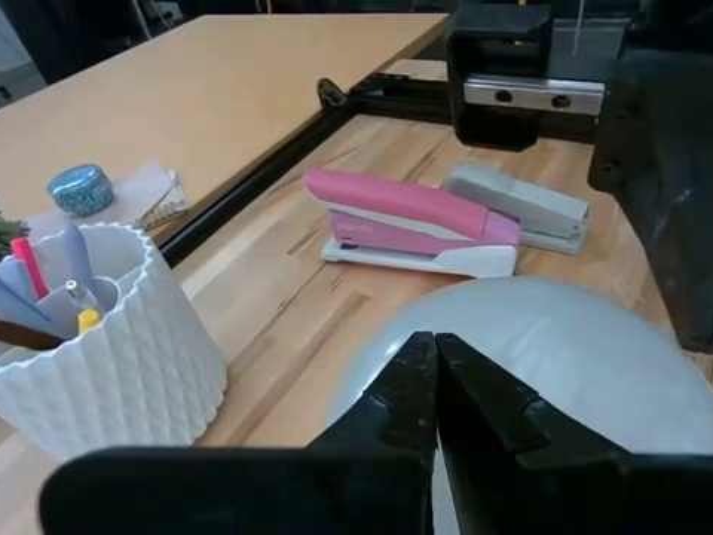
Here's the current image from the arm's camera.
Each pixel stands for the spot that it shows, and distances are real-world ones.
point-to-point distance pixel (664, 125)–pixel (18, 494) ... 40.0 cm
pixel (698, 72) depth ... 13.2 cm
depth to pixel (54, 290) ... 29.9 cm
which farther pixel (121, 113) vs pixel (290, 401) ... pixel (121, 113)
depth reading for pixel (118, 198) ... 56.4 cm
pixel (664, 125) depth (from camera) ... 13.6 cm
